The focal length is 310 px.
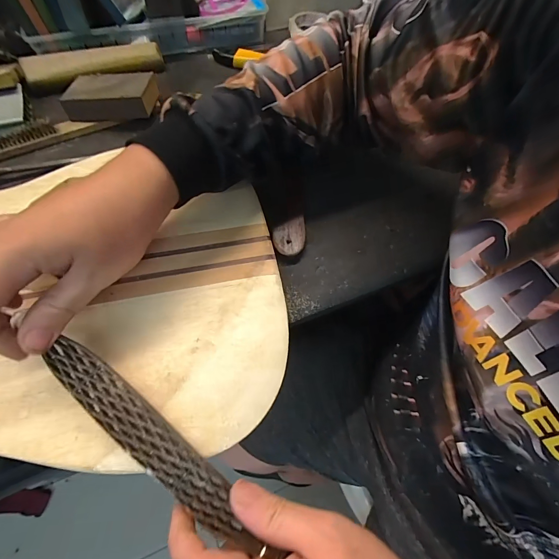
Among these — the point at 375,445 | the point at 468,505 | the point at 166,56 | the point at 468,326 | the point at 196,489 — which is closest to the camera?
the point at 196,489

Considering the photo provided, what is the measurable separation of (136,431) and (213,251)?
15.8 cm

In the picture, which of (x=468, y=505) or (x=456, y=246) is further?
(x=468, y=505)

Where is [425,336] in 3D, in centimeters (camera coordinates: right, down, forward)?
(15.3, 6.1, 33.5)

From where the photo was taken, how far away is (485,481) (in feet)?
0.836

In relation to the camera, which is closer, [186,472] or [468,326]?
[186,472]

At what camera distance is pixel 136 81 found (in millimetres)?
392

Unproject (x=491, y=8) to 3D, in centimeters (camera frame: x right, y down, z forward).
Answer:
(13.1, -16.8, 20.1)

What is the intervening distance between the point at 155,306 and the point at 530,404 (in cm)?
28.8

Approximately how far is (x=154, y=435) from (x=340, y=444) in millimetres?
310

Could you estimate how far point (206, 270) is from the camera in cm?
28.4

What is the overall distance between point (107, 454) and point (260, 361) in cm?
12.4

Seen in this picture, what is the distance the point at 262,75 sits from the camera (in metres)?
0.269

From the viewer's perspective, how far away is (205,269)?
0.933ft

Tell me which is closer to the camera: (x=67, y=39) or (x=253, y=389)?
(x=253, y=389)

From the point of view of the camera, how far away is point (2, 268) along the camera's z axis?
17.9 cm

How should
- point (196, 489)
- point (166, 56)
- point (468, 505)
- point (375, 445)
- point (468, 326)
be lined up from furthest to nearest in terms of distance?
point (166, 56) > point (375, 445) > point (468, 505) > point (468, 326) > point (196, 489)

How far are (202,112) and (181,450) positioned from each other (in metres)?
0.246

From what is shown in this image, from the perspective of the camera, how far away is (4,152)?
36.1cm

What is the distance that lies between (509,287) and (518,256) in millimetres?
25

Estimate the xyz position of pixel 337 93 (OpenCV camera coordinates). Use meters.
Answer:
(0.053, -0.174, 0.297)

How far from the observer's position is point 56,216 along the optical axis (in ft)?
0.633

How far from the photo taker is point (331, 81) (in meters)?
0.291
